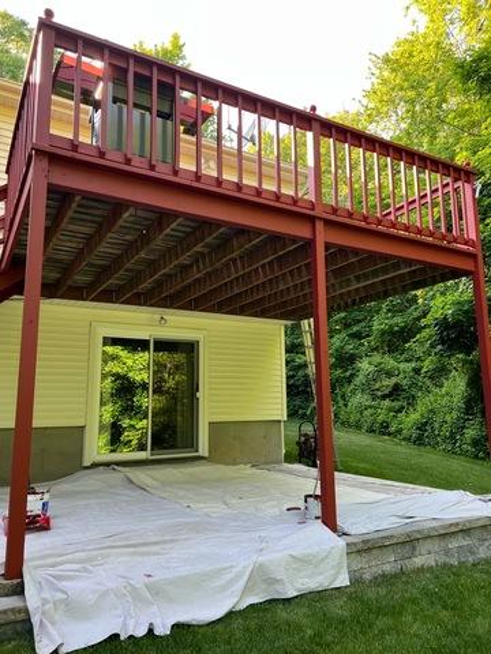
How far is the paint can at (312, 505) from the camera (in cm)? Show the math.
Endpoints: (312, 493), (312, 519)
Real span ~ 21.3 cm
Span in pixels = 519 - 493 = 26 px
Focal length ~ 480 px
Depth = focal length * real span / span in pixels = 480 * 21.3 / 26 = 393.2 cm
